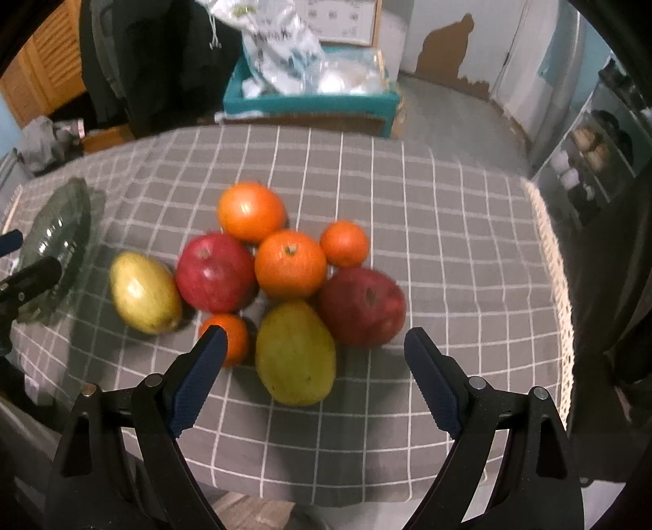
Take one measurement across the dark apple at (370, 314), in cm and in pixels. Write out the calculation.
Physical size ≈ 7.0 cm
Edges: (326, 280), (397, 334)
Size in the image = √((397 − 326)² + (334 − 280)²) = 89 px
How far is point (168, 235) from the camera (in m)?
0.246
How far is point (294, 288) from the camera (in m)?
0.197
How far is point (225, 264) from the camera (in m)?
0.182
